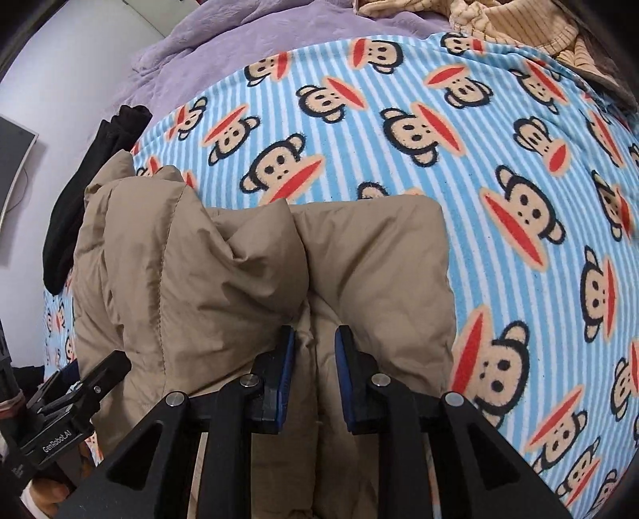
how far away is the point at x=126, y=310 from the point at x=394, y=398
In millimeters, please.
148
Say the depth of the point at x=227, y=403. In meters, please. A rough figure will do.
0.06
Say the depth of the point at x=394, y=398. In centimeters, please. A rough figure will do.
7
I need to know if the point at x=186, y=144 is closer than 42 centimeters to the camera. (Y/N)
Y
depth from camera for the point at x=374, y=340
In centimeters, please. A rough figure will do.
10
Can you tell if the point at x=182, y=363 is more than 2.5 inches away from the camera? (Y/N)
Y
